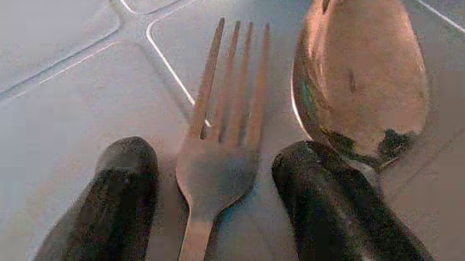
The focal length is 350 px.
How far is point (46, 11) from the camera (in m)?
0.14
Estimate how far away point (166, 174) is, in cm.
10.3
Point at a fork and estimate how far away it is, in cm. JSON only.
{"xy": [213, 148], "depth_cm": 10.3}
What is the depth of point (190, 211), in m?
0.09
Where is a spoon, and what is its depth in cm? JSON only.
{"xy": [360, 63], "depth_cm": 10.4}
